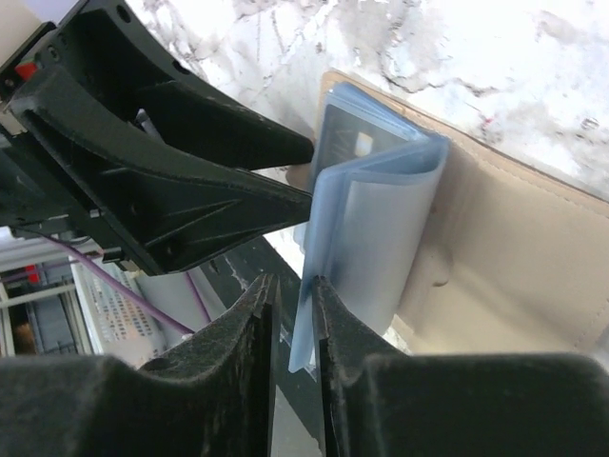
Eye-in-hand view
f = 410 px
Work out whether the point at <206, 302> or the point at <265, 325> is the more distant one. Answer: The point at <206, 302> is more distant.
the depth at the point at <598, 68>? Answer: 0.11m or so.
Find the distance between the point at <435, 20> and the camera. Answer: That's 0.15m.
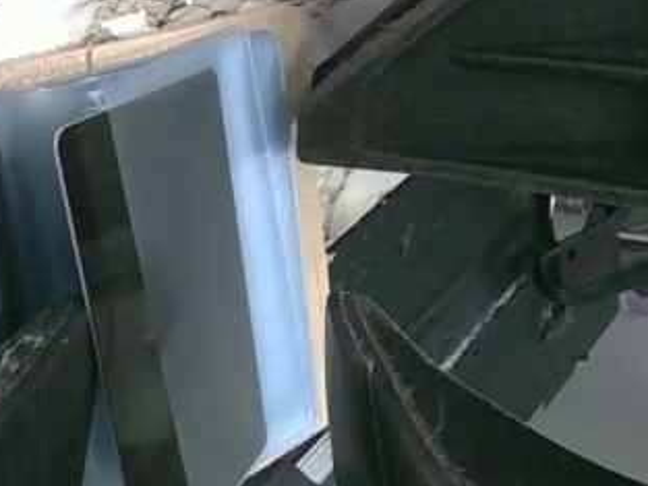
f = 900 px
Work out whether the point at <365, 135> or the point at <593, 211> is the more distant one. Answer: The point at <593, 211> is more distant.
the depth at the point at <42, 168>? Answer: 0.15m or so.
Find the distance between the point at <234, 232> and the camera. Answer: That's 0.19m.
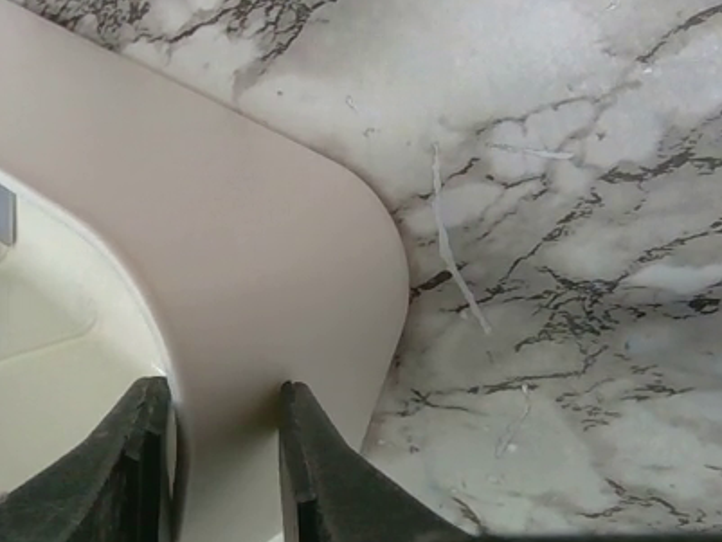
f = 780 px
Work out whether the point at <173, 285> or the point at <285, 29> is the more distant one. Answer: The point at <285, 29> is more distant.
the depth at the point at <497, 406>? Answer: 0.18m or so.
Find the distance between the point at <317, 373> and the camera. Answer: That's 0.15m.
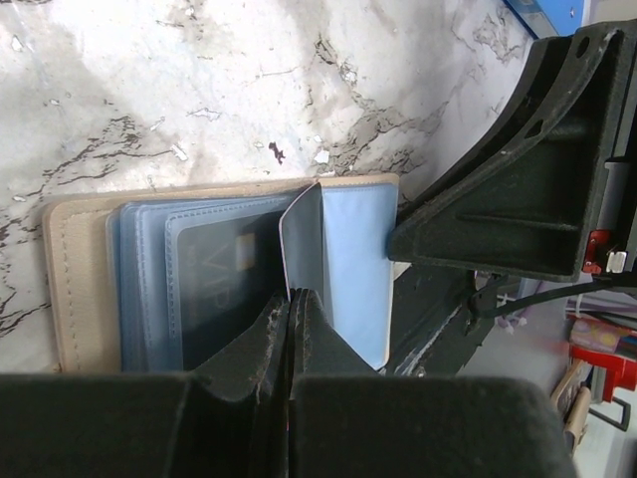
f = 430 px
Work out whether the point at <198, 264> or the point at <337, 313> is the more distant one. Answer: The point at <337, 313> is more distant.
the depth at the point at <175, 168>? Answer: 0.13m or so.
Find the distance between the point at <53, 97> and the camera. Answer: That's 0.10m.
